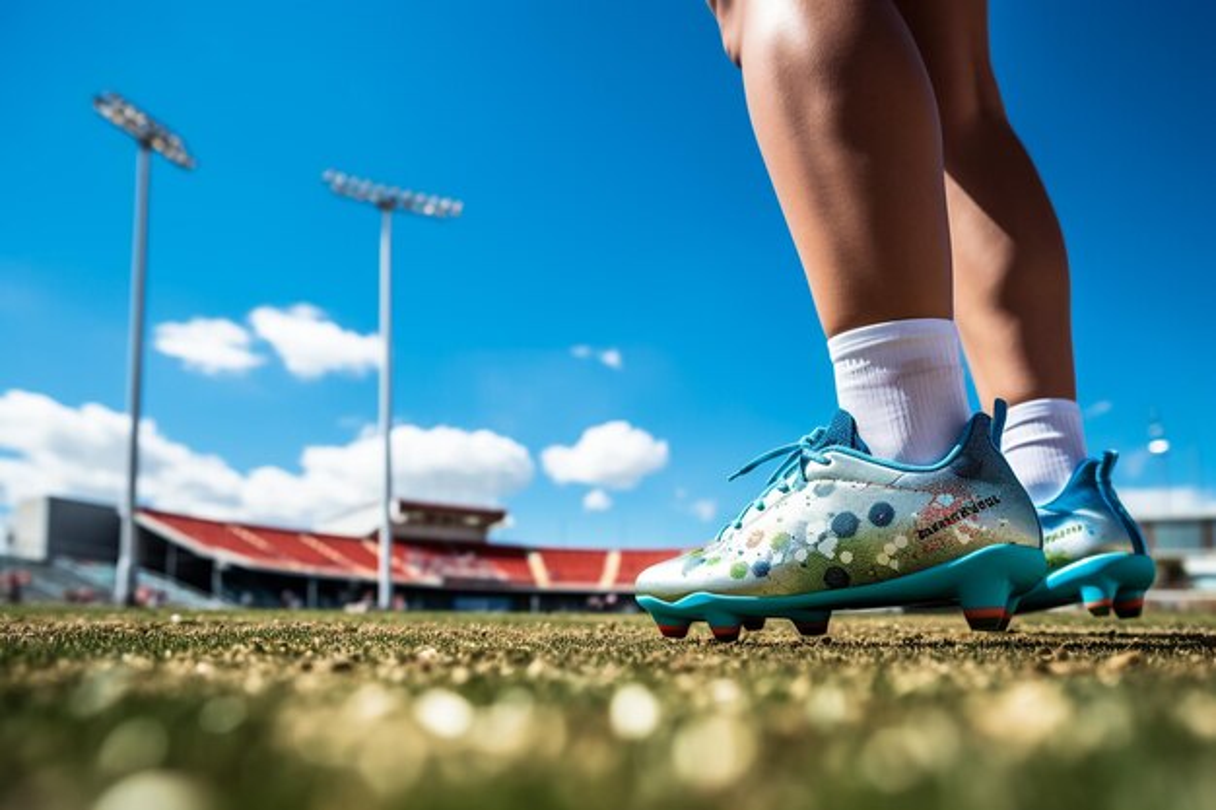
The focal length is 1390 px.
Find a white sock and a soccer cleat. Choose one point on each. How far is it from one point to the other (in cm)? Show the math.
White sock: at (902, 387), depth ~ 91.3 cm
Soccer cleat: at (859, 539), depth ~ 89.8 cm
Offset across the image ~ 10.3 cm
Depth offset = 91.3 - 89.8 = 1.5 cm
Distance = sqrt(offset across the image**2 + depth offset**2) = sqrt(10.3**2 + 1.5**2) = 10.4 cm
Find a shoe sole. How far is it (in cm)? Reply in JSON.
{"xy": [812, 610], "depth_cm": 93.4}
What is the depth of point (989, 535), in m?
0.895
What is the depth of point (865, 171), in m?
0.869
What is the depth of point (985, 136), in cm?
125.4
